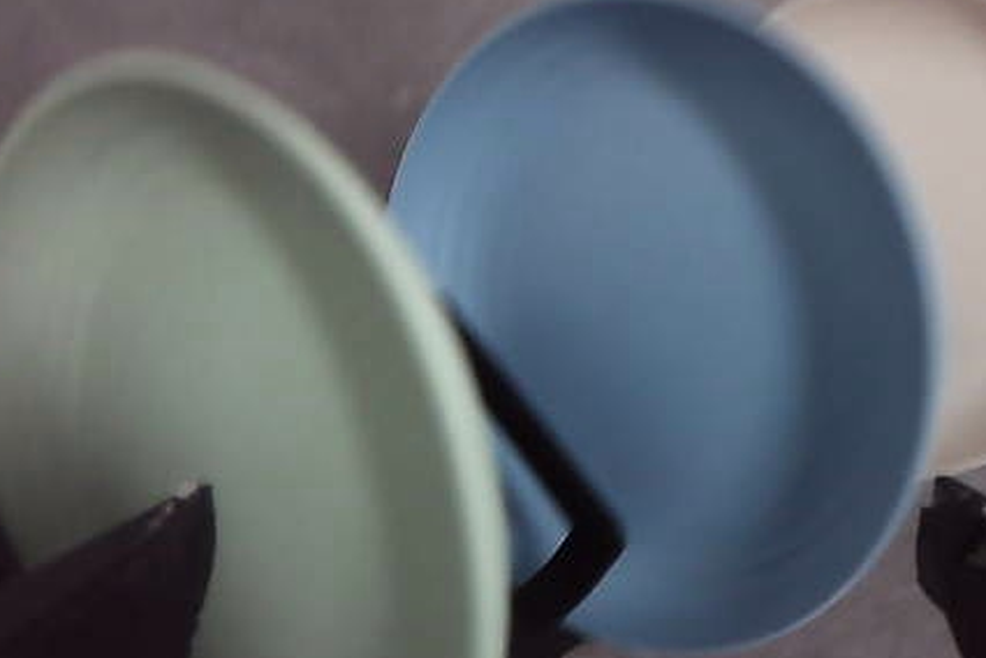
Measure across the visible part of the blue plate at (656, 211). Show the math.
Physical size ≈ 19.3 cm
Edges: (560, 1), (822, 607)
Apparent size = sqrt((822 - 560)^2 + (607 - 1)^2) = 660 px
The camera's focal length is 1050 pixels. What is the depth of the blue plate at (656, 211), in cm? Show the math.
Distance = focal length * physical size / apparent size = 1050 * 19.3 / 660 = 30.7 cm
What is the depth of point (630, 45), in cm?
32.0
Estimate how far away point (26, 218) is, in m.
0.256
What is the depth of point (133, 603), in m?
0.109
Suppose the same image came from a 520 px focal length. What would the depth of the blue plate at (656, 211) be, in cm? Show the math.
Distance = focal length * physical size / apparent size = 520 * 19.3 / 660 = 15.2 cm
